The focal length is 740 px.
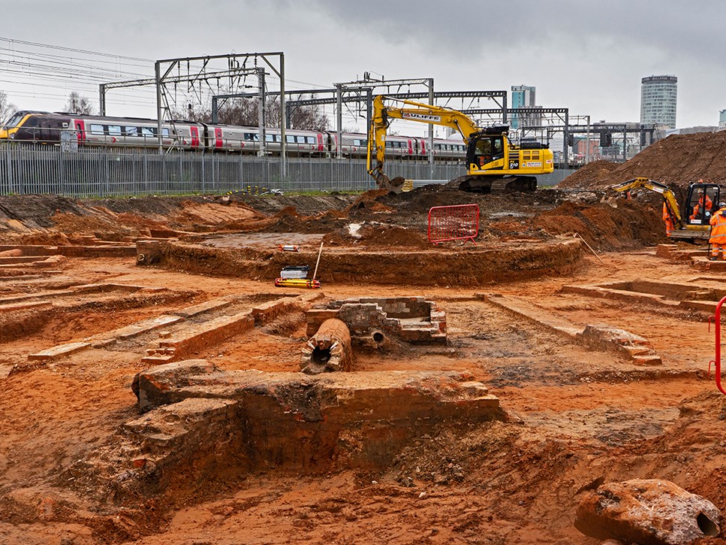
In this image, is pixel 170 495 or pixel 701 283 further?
pixel 701 283

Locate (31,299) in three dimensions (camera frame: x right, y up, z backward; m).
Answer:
(-5.44, -0.44, -12.11)

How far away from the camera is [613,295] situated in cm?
1350

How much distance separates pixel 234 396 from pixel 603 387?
384cm

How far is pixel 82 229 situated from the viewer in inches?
957

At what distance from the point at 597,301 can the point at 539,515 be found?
9232mm

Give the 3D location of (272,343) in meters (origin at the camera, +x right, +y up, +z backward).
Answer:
(-1.20, -0.94, -9.82)

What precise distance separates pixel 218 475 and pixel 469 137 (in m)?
24.5

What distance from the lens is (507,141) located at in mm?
27843

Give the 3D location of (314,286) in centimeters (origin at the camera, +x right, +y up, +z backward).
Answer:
(-97, -27, -1476)

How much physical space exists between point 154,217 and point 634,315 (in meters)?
20.2

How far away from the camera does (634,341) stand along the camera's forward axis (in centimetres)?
901

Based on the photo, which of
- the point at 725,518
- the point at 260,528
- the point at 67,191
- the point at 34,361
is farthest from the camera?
the point at 67,191

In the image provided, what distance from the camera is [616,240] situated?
935 inches

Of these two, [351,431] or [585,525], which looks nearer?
[585,525]

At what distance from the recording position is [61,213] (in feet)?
80.7

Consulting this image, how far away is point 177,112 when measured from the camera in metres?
56.4

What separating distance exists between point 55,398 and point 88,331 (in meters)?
3.85

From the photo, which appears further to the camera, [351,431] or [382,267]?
[382,267]

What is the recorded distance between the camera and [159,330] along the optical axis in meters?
10.3

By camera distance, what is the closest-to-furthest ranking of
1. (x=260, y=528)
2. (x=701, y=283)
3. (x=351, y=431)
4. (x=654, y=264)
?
(x=260, y=528) < (x=351, y=431) < (x=701, y=283) < (x=654, y=264)

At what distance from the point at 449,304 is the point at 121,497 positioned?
887cm

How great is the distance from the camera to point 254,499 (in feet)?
18.0
